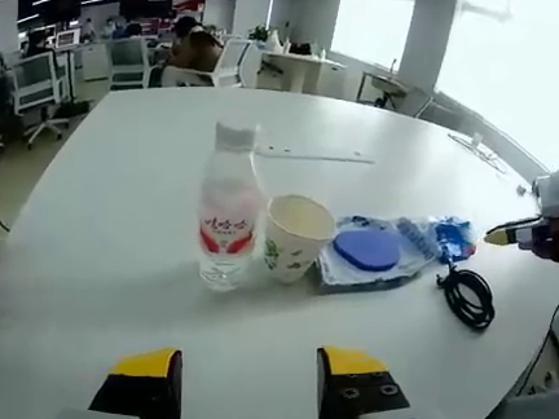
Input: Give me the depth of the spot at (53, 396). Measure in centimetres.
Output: 13.2 centimetres.
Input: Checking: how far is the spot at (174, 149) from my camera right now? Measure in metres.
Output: 0.505 metres.
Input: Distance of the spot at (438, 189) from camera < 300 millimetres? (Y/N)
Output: N.
